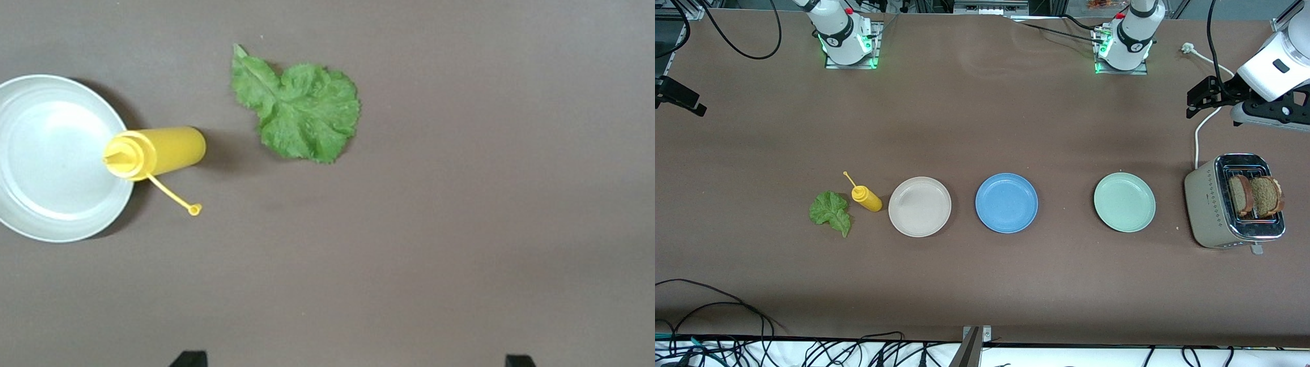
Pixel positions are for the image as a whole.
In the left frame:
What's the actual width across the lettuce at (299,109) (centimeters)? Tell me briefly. Looks like 14.8 centimetres.
